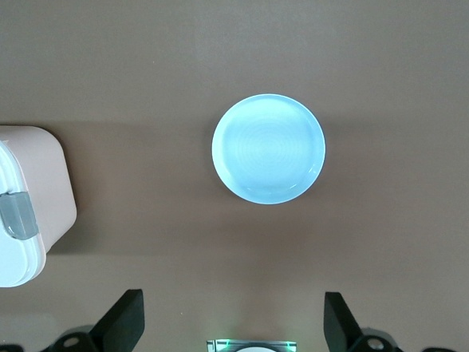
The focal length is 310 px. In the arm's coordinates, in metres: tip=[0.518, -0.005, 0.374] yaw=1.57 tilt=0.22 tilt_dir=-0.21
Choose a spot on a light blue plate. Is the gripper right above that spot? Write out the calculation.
Light blue plate: pixel (268, 139)
Spot straight below the gripper: (258, 148)
Gap right in the picture: about 0.017 m
Gap up in the picture: about 0.016 m
Picture right, in the arm's axes = (cos(yaw), sin(yaw)) = (cos(1.57), sin(1.57)) = (0.001, 1.000)
Picture up, in the arm's axes = (-sin(yaw), cos(yaw)) = (-1.000, 0.001)
Move = gap right * picture right + gap up * picture up = 0.017 * (0.001, 1.000) + 0.016 * (-1.000, 0.001) = (-0.016, 0.017) m
Goal = tip + move = (0.518, -0.005) + (-0.016, 0.017) = (0.502, 0.012) m
Length of the move = sqrt((-0.016)^2 + 0.017^2) = 0.023 m
Lined up (within 0.02 m)? 0.023 >= 0.02, so no
